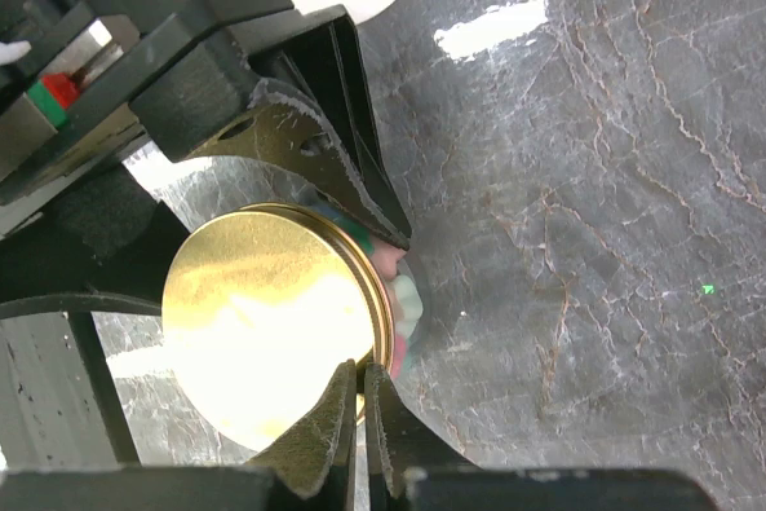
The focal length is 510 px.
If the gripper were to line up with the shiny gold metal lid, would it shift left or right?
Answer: left
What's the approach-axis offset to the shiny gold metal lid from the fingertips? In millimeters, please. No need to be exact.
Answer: ~25 millimetres
